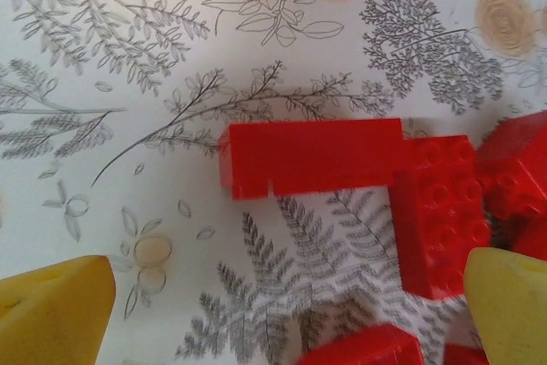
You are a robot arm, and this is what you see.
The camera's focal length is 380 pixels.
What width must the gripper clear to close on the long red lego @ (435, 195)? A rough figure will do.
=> 4 centimetres
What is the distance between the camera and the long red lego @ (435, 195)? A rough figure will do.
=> 15 centimetres
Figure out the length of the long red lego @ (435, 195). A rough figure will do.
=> 6 centimetres
